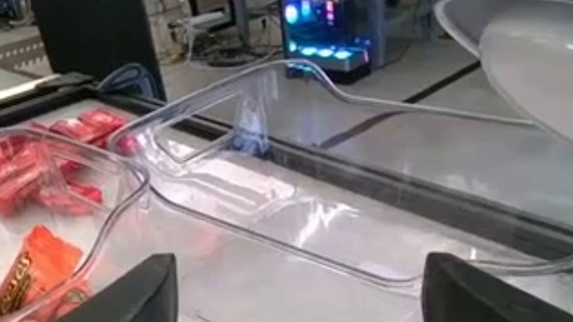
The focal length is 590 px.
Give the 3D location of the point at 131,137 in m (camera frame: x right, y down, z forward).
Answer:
(-0.160, -0.024, 0.601)

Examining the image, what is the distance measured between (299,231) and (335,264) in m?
0.051

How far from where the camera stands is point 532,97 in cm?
15.6

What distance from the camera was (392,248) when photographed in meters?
0.390

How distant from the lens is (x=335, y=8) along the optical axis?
3124 millimetres

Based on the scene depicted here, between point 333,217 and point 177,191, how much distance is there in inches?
5.67

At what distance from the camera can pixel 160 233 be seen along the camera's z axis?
438mm

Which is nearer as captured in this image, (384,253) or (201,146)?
(384,253)

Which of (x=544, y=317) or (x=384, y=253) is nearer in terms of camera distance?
(x=544, y=317)

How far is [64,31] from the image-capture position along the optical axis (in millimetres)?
3060

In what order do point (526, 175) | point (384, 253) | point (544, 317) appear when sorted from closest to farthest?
1. point (544, 317)
2. point (384, 253)
3. point (526, 175)

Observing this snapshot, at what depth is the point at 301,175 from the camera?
500 mm

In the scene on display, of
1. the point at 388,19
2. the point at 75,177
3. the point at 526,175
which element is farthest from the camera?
the point at 388,19

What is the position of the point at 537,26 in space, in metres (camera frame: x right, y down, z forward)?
(0.056, -0.030, 0.136)

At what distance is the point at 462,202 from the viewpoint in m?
0.414

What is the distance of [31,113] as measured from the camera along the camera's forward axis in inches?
28.41

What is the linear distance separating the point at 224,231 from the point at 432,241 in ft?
0.481

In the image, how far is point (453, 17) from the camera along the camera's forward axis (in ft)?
0.524

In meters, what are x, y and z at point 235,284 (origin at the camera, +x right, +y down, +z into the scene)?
(-0.033, 0.079, 0.372)

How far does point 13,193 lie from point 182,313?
9.35 inches

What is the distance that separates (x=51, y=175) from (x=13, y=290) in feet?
0.673

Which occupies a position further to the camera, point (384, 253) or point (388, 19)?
point (388, 19)

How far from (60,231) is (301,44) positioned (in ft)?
9.710
